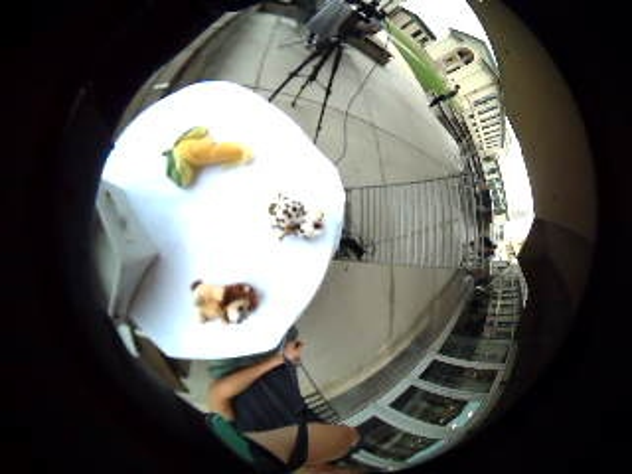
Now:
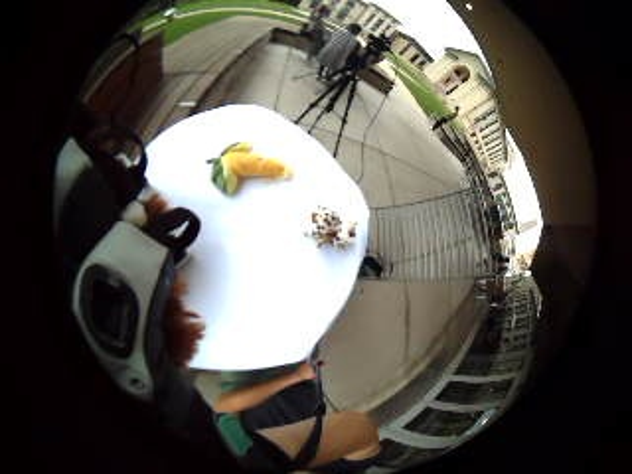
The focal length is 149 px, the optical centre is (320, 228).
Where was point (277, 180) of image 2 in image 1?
[236, 165]
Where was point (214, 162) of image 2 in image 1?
[168, 154]
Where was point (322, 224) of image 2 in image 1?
[282, 216]
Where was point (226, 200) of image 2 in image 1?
[181, 193]
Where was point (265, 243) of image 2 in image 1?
[224, 238]
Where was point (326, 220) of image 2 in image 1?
[286, 211]
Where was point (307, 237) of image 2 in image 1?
[269, 229]
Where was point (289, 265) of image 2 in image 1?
[250, 260]
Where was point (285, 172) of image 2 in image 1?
[244, 156]
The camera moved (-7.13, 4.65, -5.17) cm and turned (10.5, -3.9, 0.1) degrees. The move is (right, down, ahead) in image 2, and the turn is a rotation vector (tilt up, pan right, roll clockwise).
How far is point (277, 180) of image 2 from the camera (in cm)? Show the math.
Same point in image 1: (236, 165)
Lens distortion: too large to triangulate
Depth ≈ 45.1 cm
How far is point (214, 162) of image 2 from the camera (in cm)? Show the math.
Same point in image 1: (168, 154)
Lens distortion: too large to triangulate
Depth ≈ 35.2 cm
